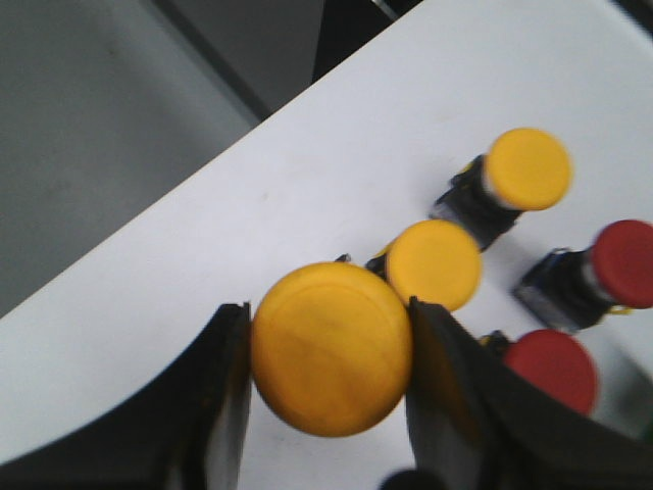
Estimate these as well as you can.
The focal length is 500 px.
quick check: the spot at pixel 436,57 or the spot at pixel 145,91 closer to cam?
The spot at pixel 436,57
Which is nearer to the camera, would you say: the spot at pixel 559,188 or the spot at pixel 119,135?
The spot at pixel 559,188
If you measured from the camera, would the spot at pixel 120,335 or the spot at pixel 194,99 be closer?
The spot at pixel 120,335
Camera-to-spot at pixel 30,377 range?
236 mm
